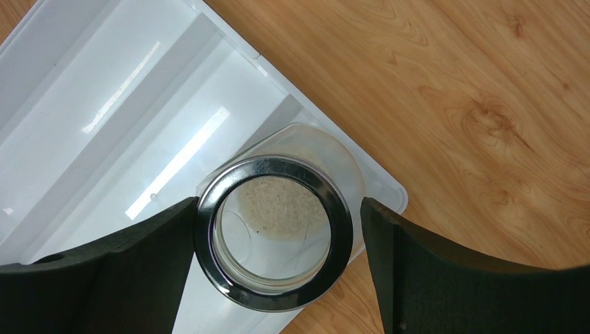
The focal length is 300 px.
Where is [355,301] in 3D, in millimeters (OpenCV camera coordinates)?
(50, 107, 234)

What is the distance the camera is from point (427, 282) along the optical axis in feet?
0.25

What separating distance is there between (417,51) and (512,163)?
0.11m

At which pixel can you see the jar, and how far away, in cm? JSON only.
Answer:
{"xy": [273, 233], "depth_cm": 13.4}

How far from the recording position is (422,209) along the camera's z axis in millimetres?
229

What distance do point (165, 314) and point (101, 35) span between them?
0.22 metres

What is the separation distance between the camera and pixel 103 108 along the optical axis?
233 mm

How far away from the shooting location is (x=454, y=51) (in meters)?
0.22

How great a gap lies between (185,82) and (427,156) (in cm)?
19.4

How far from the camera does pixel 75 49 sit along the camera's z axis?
0.756ft

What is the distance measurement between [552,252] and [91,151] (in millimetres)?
366

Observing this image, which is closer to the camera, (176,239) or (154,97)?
(176,239)

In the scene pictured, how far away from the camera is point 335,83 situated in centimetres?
22.7

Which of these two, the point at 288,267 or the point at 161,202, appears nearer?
the point at 288,267

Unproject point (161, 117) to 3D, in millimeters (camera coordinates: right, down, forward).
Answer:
(-102, -38, 232)

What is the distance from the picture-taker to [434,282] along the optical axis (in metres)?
0.07

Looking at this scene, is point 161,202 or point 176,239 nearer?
point 176,239

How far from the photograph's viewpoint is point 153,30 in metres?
0.23
